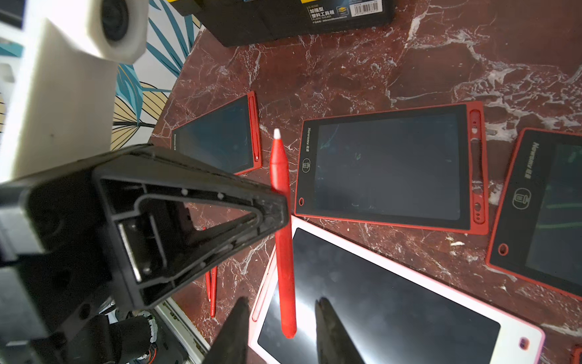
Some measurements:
Question: the depth at the red stylus near (286, 271)?
Answer: 120 mm

Question: Checking: how far is point (364, 280) from my camera right now?
Answer: 282 mm

Question: Answer this for the image: point (410, 362) closer to the camera than point (401, 21)? Write 1 for yes and 0 for no.
Answer: 1

Question: Depth to point (403, 63), please.
Answer: 319 mm

Question: Checking: how far is point (497, 37) from my camera right now?
Answer: 280 mm

Question: More than 610 mm between the camera and point (155, 329)? Write 1 for yes and 0 for no.
Answer: 0

